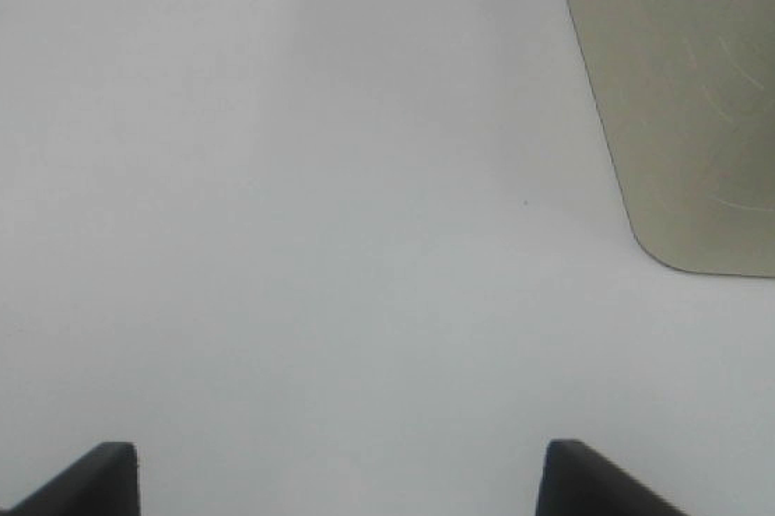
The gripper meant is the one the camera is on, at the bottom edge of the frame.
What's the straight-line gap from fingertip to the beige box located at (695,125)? Close to 34.8 centimeters.
